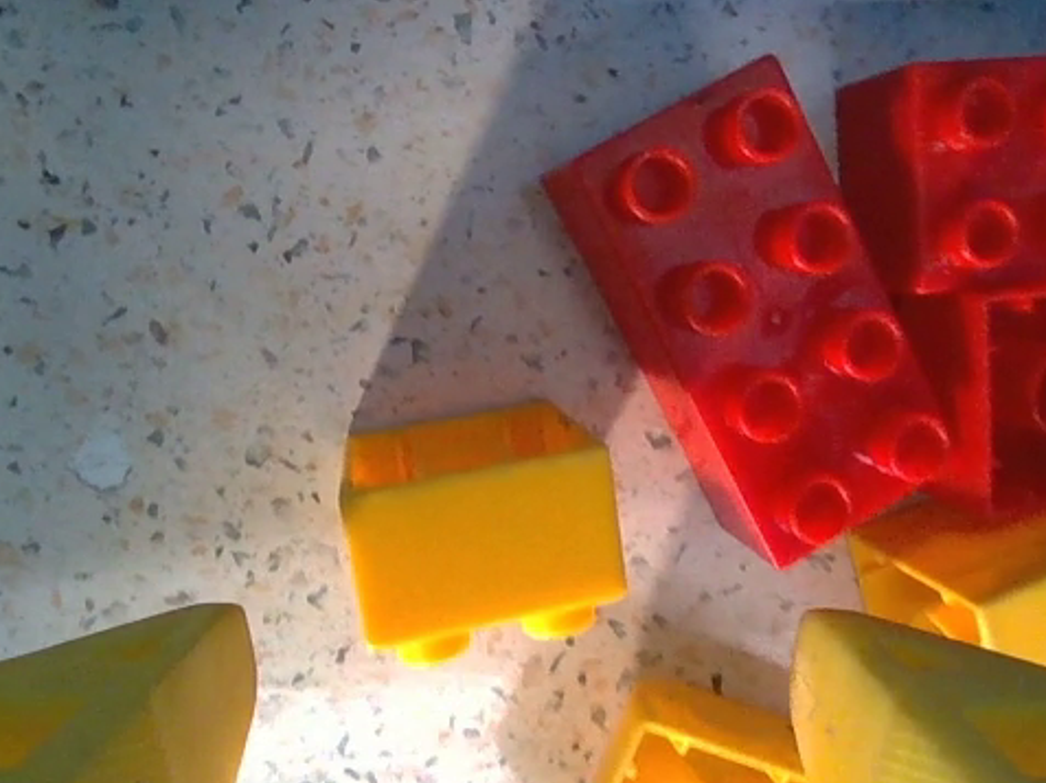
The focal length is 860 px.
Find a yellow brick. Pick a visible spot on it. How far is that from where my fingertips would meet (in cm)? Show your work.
Where the fingertips would meet: pixel (520, 654), depth ~ 9.3 cm
Yellow brick: pixel (476, 523), depth ~ 9.7 cm
Forward = object depth - fingertip depth = 9.7 - 9.3 = 0.4 cm
Right of the fingertips ~ -0.5 cm
Down from the fingertips ~ -1.4 cm
Total distance = sqrt(forward**2 + right**2 + down**2) = sqrt(0.4**2 + (-0.5)**2 + (-1.4)**2) = 1.5 cm
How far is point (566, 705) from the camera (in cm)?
13.5
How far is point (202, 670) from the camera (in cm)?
8.1
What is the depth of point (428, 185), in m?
0.124
